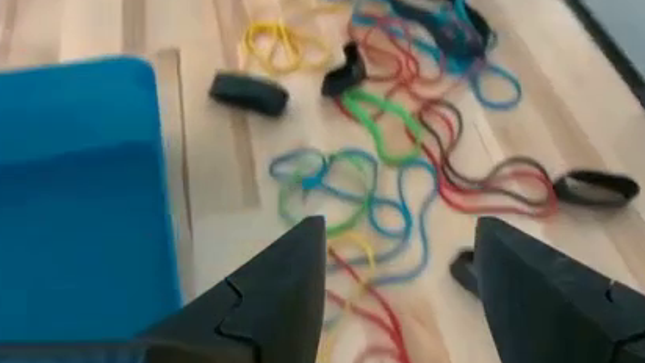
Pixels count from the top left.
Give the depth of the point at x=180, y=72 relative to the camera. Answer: Around 387mm.
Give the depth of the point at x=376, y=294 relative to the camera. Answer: Around 299mm.
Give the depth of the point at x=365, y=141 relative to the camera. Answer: Around 360mm.
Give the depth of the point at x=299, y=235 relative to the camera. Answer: Around 95mm.
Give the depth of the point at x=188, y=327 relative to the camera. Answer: Around 62mm.
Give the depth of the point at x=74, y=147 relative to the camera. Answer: Around 339mm.
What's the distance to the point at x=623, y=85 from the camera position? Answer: Around 406mm.
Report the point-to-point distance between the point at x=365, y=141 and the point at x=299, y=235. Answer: Around 270mm.
